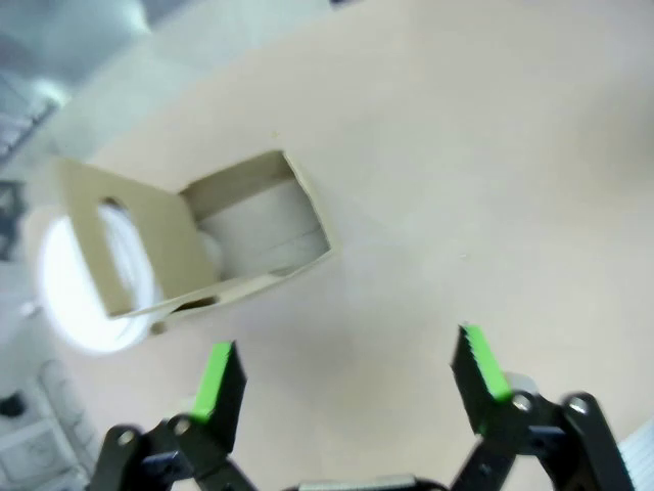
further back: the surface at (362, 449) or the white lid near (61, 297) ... The surface at (362, 449)
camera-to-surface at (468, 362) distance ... 11.5 cm
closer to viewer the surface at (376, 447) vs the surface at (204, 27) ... The surface at (376, 447)
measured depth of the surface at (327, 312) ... 35.1 cm
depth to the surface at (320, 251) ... 35.3 cm
